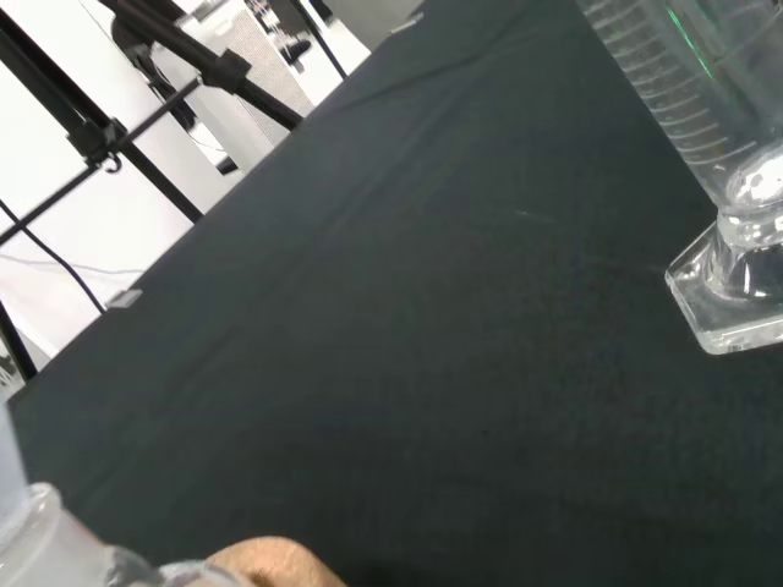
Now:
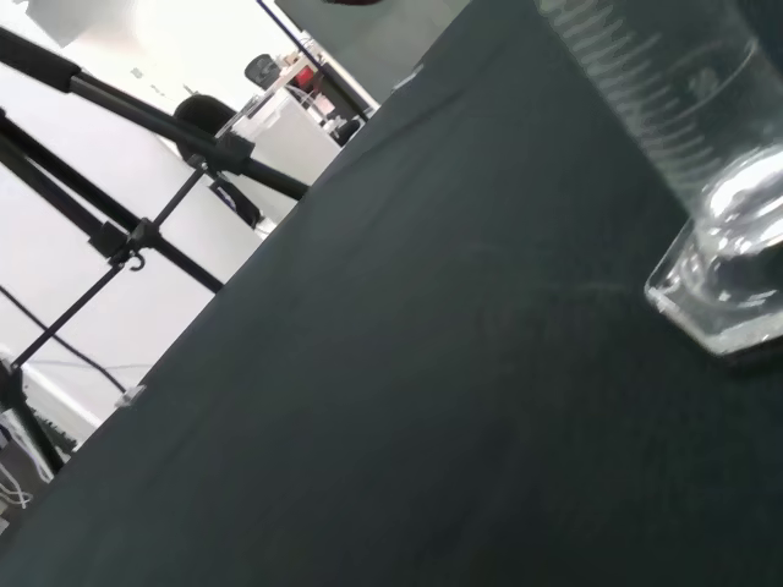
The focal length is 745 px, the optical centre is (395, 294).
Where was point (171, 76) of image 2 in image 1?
out of view
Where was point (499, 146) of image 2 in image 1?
[529, 119]
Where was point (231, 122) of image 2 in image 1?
[181, 23]
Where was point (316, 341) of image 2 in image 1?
[350, 272]
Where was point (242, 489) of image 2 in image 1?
[298, 392]
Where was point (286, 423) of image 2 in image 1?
[334, 341]
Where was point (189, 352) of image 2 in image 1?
[189, 264]
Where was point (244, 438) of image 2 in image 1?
[287, 349]
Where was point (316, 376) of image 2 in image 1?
[358, 303]
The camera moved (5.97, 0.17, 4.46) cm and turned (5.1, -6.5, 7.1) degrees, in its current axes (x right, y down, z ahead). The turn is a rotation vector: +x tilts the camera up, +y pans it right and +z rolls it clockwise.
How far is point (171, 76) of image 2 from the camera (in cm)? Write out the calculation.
Same point in image 1: out of view, so can't triangulate
Depth: about 699.7 cm
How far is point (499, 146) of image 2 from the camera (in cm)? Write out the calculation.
Same point in image 1: (529, 119)
Lens distortion: small
Without the rotation = (529, 119) rotated by (-5.1, 6.5, -7.1) degrees = (596, 164)
Parallax in x = 596 - 499 = 97 px
Pixels from centre = 596 - 395 = 201 px
Depth = (focal length * move right - pixels from centre * move ahead) / parallax = (745 * 5.97 - 201 * 4.46) / 97 = (4447.65 - 896.46) / 97 = 3551.19 / 97 = 36.6 cm
